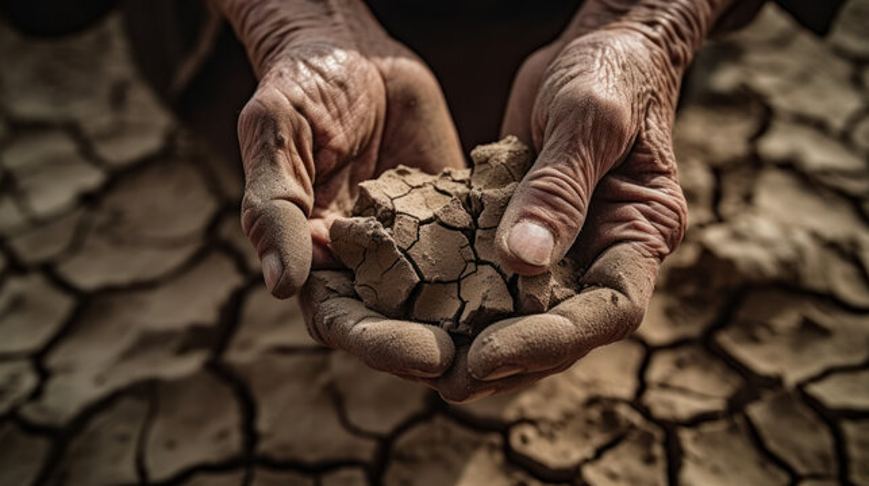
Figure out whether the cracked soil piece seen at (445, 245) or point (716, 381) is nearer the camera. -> the cracked soil piece seen at (445, 245)
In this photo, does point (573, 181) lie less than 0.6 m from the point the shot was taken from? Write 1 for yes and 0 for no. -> 1
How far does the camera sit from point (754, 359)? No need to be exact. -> 0.37 m
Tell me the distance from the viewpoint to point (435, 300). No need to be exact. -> 0.27 m
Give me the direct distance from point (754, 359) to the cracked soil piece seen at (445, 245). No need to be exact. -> 0.19 m
